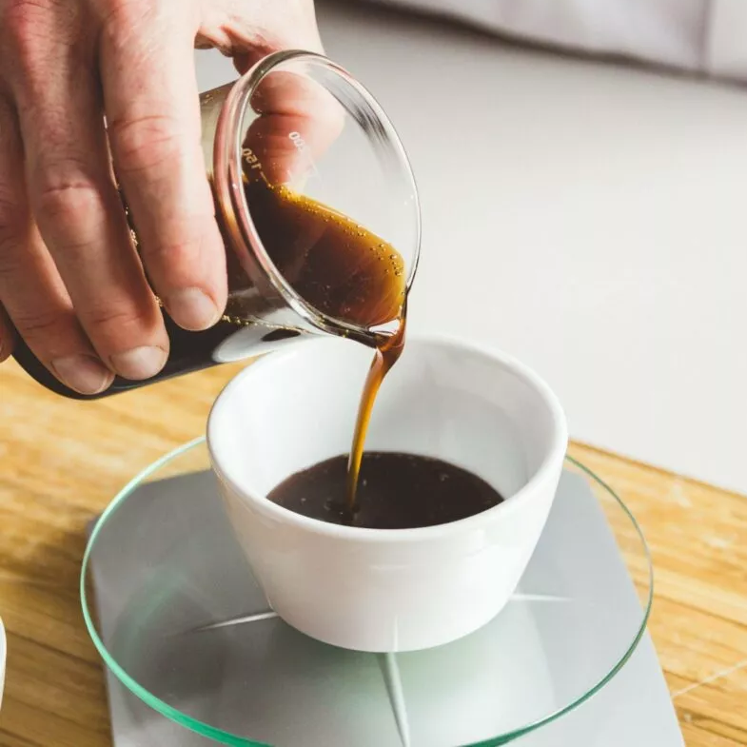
[request] Need to know the nearer one: the glass measuring beaker or the spot at pixel (x=570, y=491).
[reply] The glass measuring beaker
[request] At what distance from the camera does the spot at pixel (x=352, y=537) appear?
[reply] 37.1 centimeters
[request] Depth estimate for the spot at pixel (x=234, y=114), please.
[reply] 36.5 centimeters
[request] How far off is the spot at pixel (x=664, y=574) from whoever took this picture?
[reply] 45.1 centimeters
